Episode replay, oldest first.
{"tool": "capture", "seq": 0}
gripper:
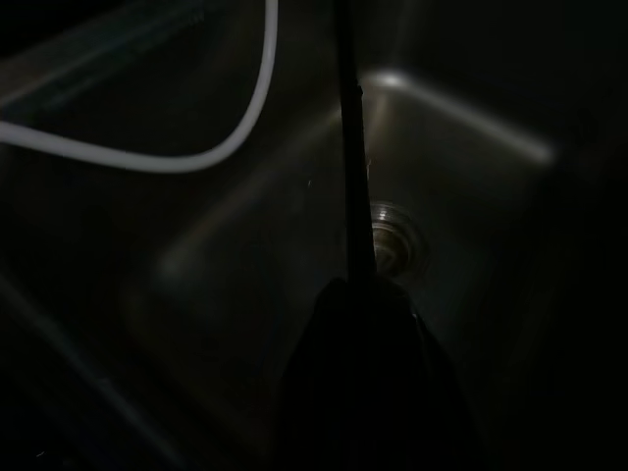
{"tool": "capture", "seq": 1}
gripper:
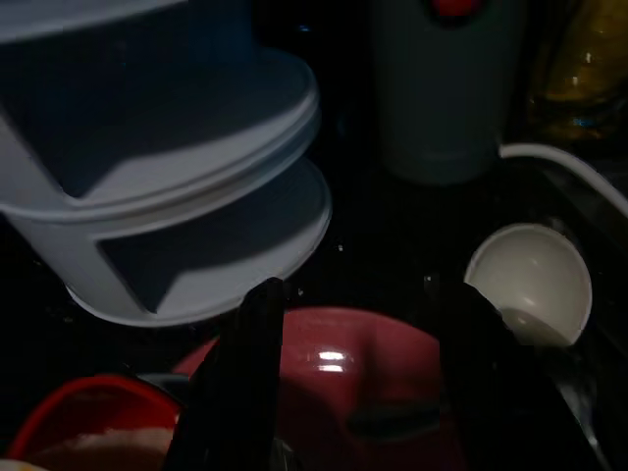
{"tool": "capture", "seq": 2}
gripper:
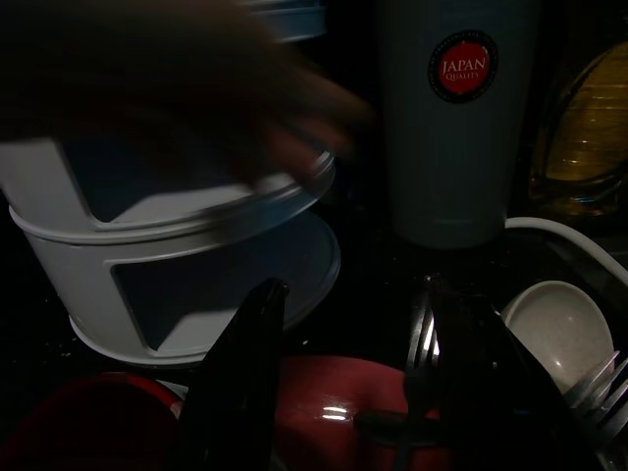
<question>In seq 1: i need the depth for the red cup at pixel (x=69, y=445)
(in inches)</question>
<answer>6.2 inches.</answer>
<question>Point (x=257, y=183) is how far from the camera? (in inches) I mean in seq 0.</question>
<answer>15.6 inches.</answer>
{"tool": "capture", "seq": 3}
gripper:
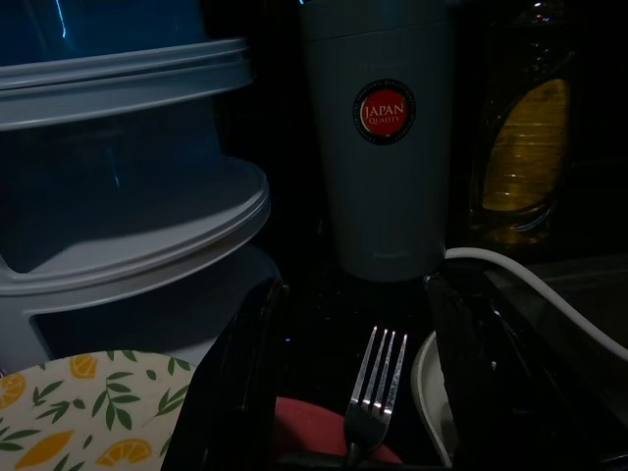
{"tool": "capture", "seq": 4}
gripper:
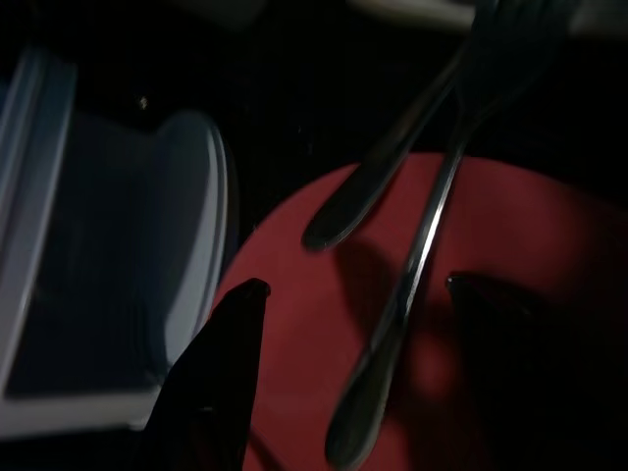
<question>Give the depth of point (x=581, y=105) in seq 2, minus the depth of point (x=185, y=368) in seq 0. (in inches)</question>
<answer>2.1 inches.</answer>
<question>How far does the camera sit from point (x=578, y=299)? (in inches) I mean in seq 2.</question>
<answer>8.9 inches.</answer>
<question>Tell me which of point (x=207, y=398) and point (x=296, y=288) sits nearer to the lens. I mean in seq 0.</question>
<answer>Point (x=207, y=398).</answer>
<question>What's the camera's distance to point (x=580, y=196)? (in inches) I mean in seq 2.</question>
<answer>15.6 inches.</answer>
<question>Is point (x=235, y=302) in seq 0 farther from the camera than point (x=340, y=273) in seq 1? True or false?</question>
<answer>True.</answer>
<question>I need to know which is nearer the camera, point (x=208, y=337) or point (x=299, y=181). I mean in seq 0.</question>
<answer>Point (x=208, y=337).</answer>
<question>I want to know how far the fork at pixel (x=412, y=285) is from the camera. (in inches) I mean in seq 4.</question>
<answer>4.4 inches.</answer>
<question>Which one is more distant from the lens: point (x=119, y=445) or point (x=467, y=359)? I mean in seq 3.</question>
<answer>Point (x=119, y=445).</answer>
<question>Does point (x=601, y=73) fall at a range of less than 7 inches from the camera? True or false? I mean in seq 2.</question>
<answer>False.</answer>
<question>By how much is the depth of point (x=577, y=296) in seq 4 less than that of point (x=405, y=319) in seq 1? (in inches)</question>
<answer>6.8 inches.</answer>
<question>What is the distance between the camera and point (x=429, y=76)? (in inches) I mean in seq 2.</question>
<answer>11.0 inches.</answer>
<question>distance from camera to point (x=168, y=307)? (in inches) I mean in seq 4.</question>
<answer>9.2 inches.</answer>
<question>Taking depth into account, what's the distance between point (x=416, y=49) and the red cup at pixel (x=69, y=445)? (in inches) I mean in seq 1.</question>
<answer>11.4 inches.</answer>
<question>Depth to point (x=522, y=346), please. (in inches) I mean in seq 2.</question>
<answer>2.9 inches.</answer>
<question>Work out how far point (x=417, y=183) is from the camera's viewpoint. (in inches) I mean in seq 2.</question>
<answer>13.1 inches.</answer>
